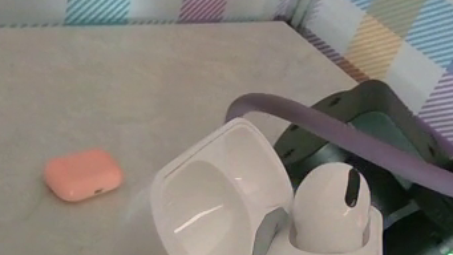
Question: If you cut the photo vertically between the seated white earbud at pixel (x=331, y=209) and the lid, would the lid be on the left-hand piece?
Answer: yes

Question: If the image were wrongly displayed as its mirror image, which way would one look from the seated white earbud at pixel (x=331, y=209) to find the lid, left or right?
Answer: right

